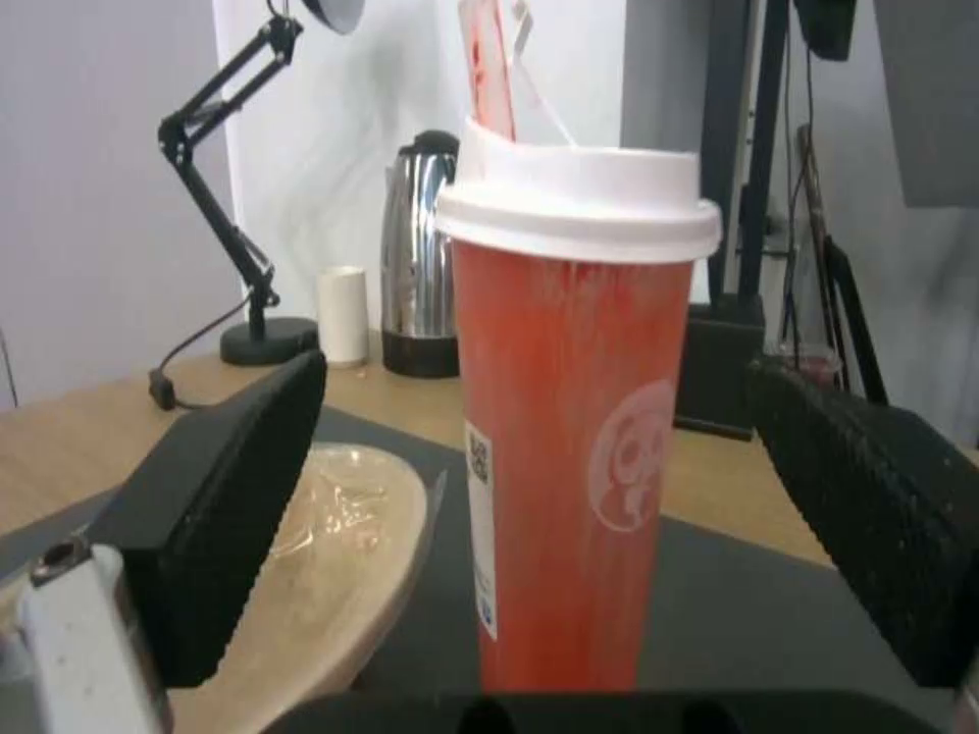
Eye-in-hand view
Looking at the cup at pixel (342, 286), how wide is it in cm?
6.5 cm, roughly.
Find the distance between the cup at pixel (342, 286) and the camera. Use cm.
The depth is 66.6 cm.
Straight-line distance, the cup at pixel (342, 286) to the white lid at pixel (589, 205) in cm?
Around 58.4 cm, point to point.
